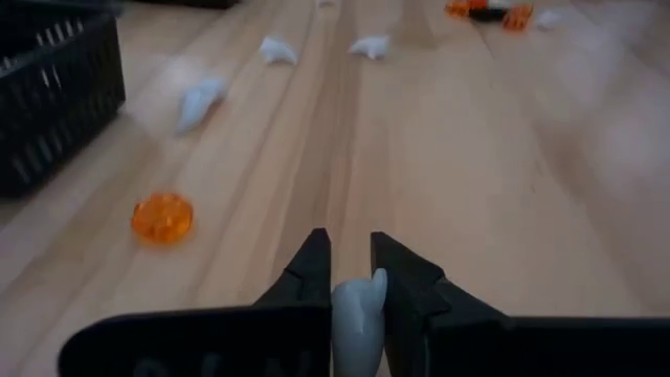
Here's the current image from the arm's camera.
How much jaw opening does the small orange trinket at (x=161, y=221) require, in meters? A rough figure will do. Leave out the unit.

0.02

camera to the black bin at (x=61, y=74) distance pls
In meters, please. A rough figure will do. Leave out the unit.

0.15

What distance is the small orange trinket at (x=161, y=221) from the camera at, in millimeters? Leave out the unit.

138

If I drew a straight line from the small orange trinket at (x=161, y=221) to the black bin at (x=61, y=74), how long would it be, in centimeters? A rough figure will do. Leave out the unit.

8

